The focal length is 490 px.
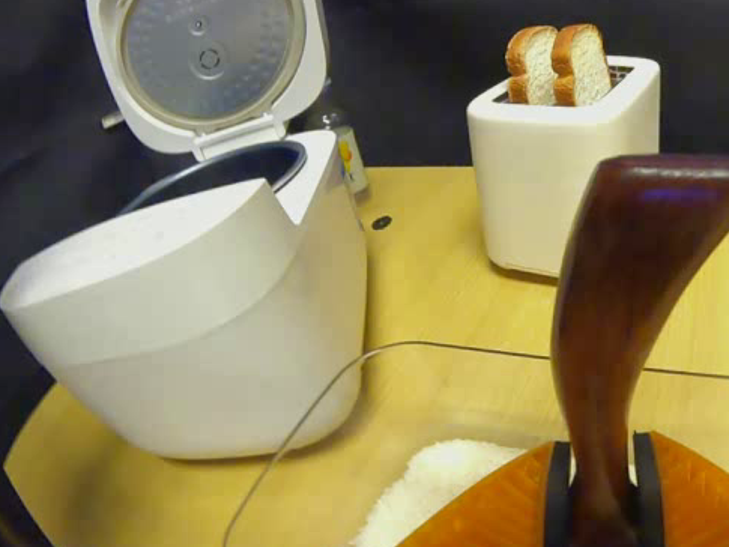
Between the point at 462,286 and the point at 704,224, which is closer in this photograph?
the point at 704,224

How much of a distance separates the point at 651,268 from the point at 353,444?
0.284m

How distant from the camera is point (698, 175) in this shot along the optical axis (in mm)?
56

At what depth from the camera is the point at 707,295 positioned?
0.966 feet

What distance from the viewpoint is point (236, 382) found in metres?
0.252

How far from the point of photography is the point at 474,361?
13.32 inches

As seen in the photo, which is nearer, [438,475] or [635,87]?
[438,475]

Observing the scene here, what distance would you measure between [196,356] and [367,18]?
63.1 centimetres

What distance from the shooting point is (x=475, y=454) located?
250 millimetres

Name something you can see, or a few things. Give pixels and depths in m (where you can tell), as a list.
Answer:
- wooden spoon (627, 310): 0.074 m
- white toaster (564, 160): 0.292 m
- clear tray (537, 430)
- rice cooker (199, 340): 0.230 m

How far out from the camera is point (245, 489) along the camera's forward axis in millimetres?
309

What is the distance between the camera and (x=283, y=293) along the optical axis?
0.251m

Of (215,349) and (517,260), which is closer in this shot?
(215,349)

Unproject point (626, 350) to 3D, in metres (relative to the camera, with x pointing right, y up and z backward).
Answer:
(0.047, -0.018, -0.080)

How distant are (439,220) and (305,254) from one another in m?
0.282

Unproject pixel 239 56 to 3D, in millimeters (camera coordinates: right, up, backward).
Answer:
(-137, 208, -397)

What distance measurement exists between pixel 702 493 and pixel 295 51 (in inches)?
16.64

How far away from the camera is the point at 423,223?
53.4 cm
